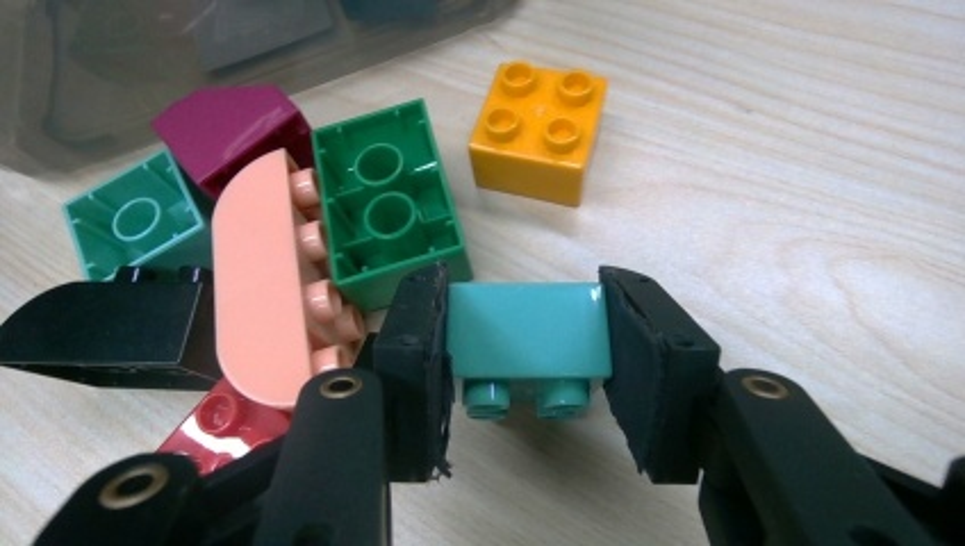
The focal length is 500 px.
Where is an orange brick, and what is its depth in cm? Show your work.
Position in the image: (540, 130)
Edge pixels: (519, 194), (549, 67)
Apparent size = √((549 − 519)² + (194 − 67)²) = 130 px
True size ≈ 3.6 cm
Distance = focal length × true size / apparent size = 500 × 3.6 / 130 = 13.8 cm
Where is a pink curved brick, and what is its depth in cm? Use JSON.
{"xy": [260, 283], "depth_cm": 10.7}
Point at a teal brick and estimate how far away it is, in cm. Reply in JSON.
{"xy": [524, 326], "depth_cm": 8.9}
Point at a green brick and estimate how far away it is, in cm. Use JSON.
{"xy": [388, 205], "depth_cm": 10.8}
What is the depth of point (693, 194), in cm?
14.1
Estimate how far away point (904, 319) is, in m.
0.12
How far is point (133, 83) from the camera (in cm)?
17.2
